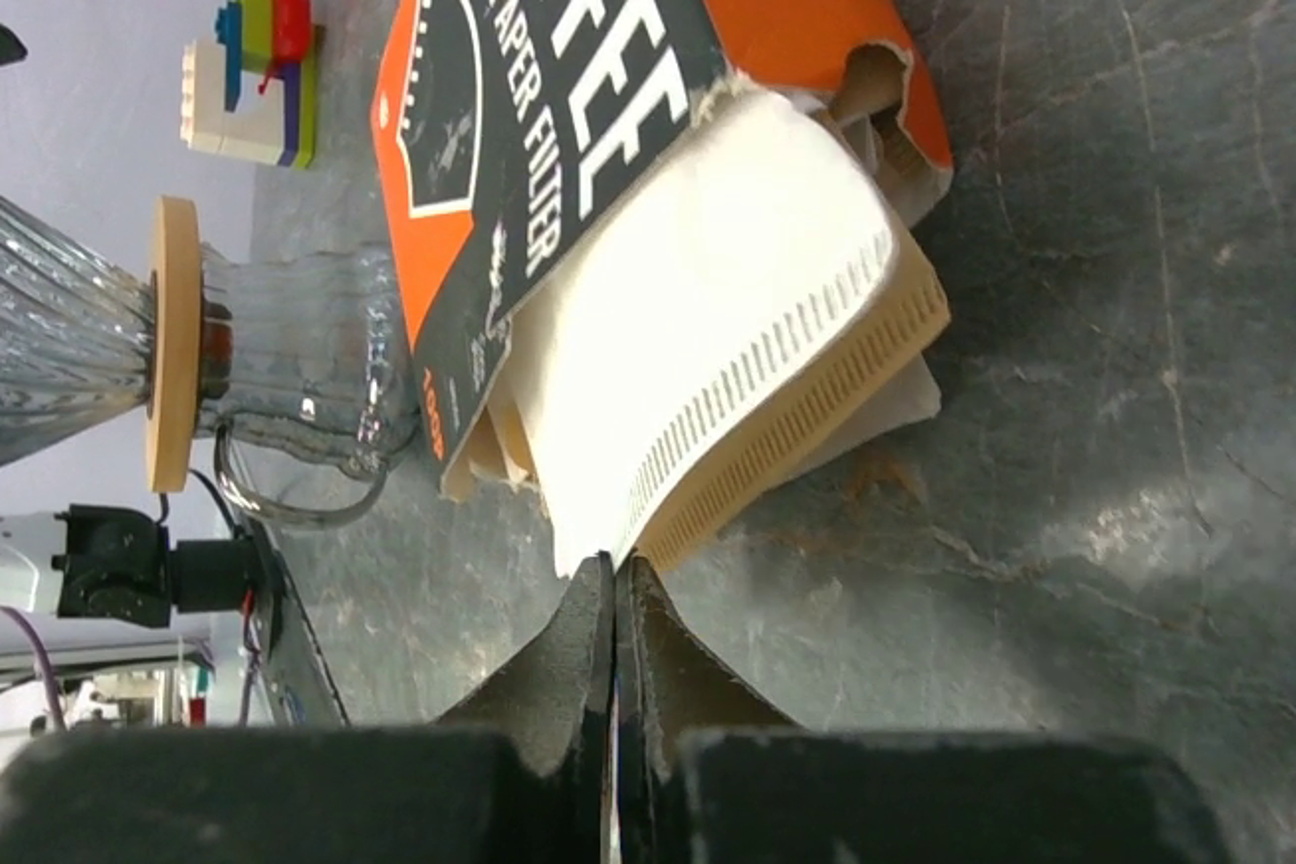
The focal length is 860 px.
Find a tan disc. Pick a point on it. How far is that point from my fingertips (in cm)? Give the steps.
Where the fingertips would meet: pixel (616, 575), depth ≈ 15.0 cm
Tan disc: pixel (171, 415), depth ≈ 30.9 cm
Forward = object depth − fingertip depth = 30.9 − 15.0 = 15.9 cm
Right of the fingertips ≈ -16.4 cm
Down from the fingertips ≈ -4.0 cm
Distance = √(forward² + right² + down²) = √(15.9² + (-16.4)² + (-4.0)²) = 23.2 cm
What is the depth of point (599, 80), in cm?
14.5
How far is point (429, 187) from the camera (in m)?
0.212
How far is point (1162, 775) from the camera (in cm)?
3.3
